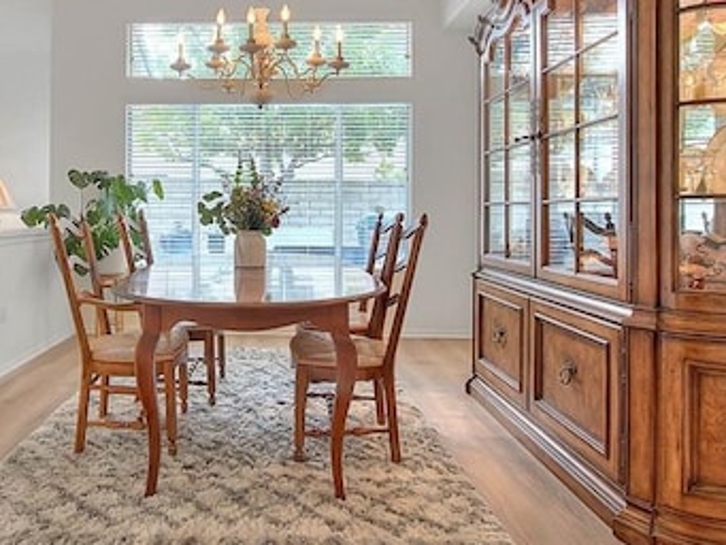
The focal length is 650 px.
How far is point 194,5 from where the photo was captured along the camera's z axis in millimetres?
5142

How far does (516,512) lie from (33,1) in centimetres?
553

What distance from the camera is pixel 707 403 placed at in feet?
7.53

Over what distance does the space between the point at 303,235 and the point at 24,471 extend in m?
3.28

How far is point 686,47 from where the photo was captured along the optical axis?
2288mm

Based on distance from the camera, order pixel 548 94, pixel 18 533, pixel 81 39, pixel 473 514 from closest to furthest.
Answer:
pixel 18 533, pixel 473 514, pixel 548 94, pixel 81 39

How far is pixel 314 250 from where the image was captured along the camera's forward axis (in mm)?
5518

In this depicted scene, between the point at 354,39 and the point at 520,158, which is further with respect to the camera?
the point at 354,39

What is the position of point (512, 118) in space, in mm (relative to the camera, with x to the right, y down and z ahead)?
(761, -828, 3574)

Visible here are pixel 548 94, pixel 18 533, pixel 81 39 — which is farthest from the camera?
pixel 81 39

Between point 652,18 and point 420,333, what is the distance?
3.70 m

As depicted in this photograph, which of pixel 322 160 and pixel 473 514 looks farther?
pixel 322 160

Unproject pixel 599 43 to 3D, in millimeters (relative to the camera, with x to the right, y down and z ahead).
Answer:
(885, -889, 2627)

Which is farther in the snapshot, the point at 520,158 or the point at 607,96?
the point at 520,158

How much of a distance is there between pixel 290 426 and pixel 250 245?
0.91 m

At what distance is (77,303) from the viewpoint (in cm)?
263

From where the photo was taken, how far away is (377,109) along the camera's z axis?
550 cm

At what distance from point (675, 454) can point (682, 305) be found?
0.47m

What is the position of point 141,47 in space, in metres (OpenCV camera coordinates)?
(-1.88, -1.91, 5.16)

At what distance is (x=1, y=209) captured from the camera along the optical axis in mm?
5974

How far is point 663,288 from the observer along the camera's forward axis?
7.66ft

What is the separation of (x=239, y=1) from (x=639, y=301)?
414cm

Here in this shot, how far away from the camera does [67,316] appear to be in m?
5.06
